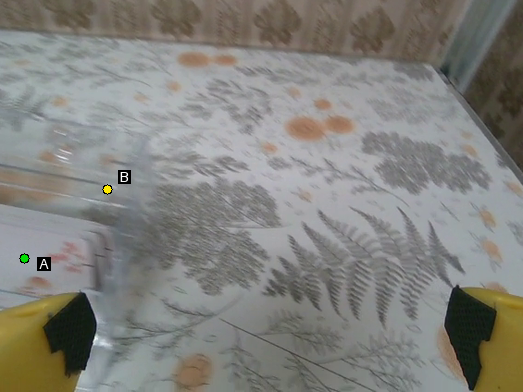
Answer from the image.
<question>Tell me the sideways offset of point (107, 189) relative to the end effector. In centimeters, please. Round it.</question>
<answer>13 centimeters left.</answer>
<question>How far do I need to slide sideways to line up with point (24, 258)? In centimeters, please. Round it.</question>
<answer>12 centimeters left.</answer>
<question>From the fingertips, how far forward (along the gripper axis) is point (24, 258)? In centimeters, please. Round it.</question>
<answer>~7 centimeters.</answer>
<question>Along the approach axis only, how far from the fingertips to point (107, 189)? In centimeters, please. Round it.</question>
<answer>~19 centimeters.</answer>
